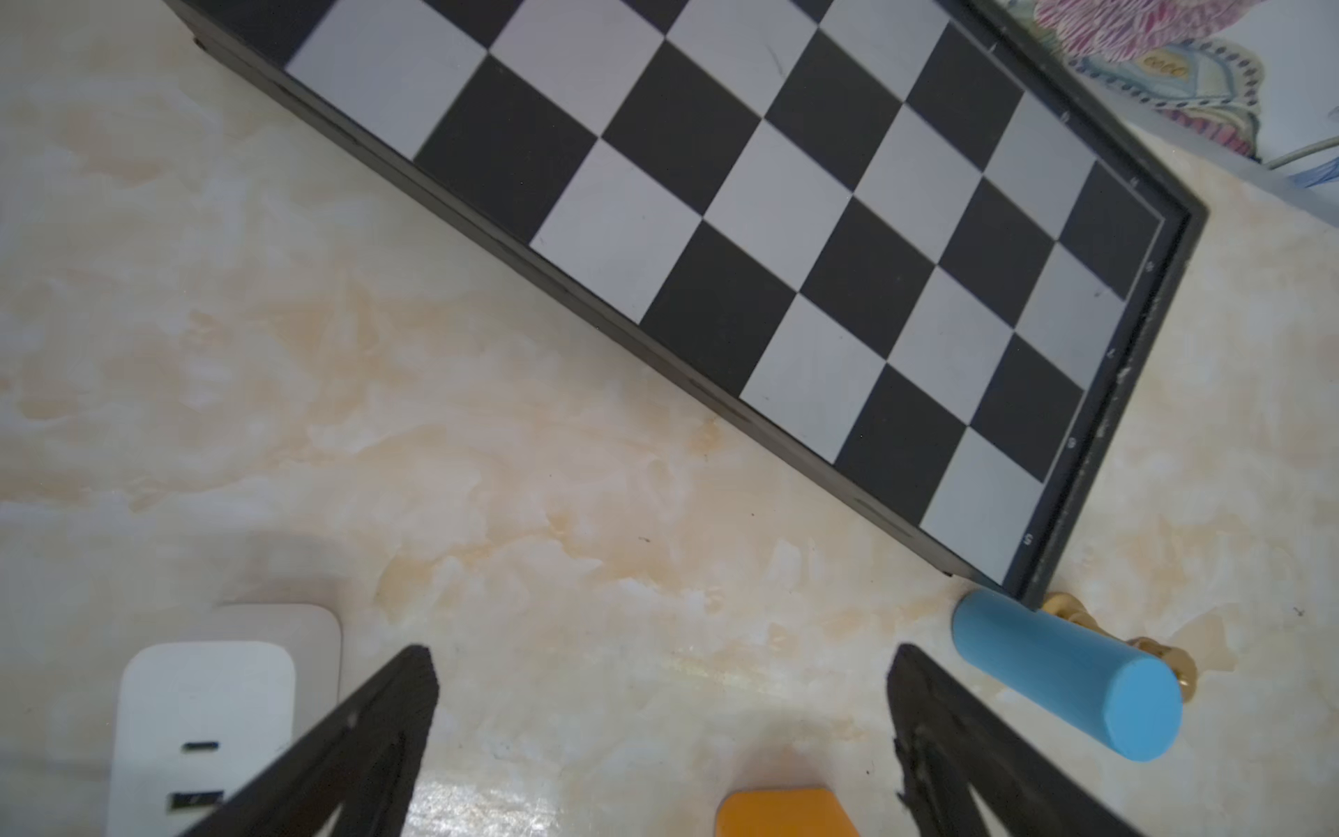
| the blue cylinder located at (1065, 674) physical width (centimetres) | 2.9 |
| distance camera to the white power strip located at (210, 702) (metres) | 0.122 |
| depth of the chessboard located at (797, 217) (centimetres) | 14.4 |
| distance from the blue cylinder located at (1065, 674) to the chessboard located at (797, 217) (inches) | 6.3 |
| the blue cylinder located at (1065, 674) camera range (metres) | 0.149 |
